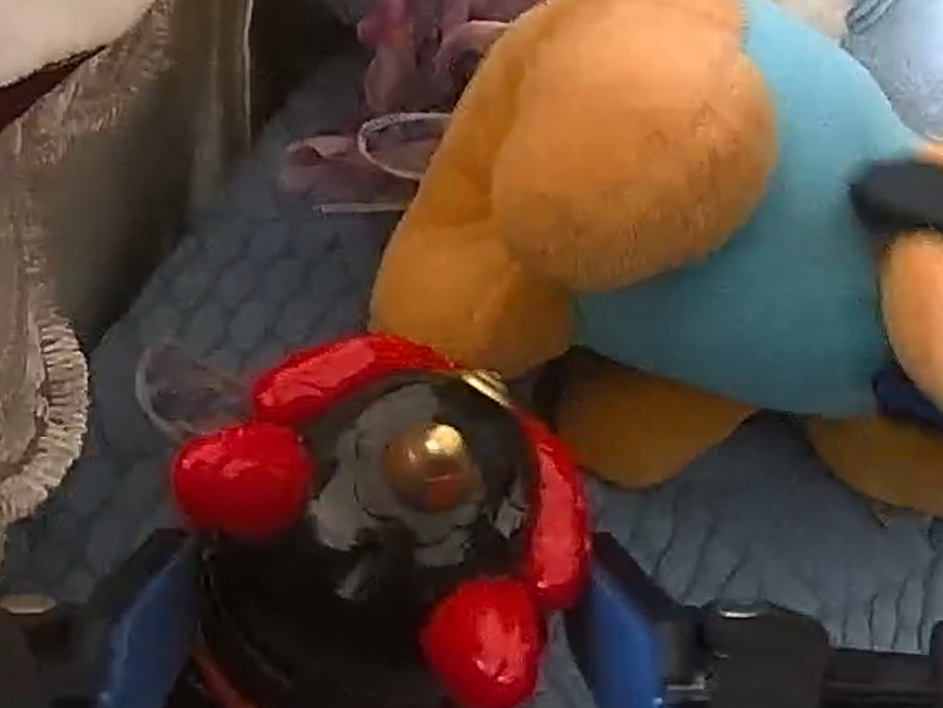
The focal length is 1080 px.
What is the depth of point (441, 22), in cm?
25.4
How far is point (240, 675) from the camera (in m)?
0.130
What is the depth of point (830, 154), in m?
0.176
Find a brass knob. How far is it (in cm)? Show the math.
Location: (429, 463)
Edges: (413, 428), (447, 510)
Size in the image = sqrt((447 - 413)^2 + (510 - 428)^2) = 89 px
Real size ≈ 1.1 cm
Depth = focal length * real size / size in the image = 1080 * 1.1 / 89 = 13.3 cm
